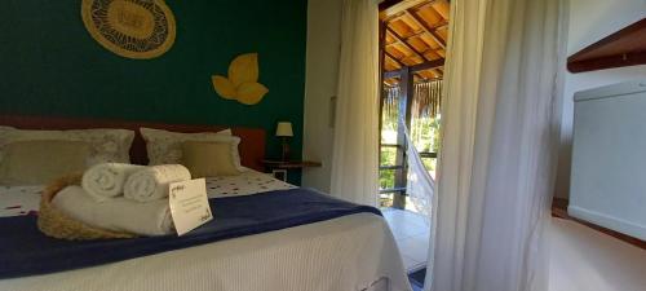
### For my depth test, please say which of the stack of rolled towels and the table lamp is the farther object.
The table lamp.

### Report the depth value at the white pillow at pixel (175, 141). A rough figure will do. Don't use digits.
Two hundred seventeen centimetres.

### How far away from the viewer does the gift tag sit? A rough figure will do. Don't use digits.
One hundred twelve centimetres.

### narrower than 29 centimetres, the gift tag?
Yep.

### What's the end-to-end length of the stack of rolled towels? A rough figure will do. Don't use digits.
Forty-three centimetres.

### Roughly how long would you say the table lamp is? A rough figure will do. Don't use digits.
Thirty-one centimetres.

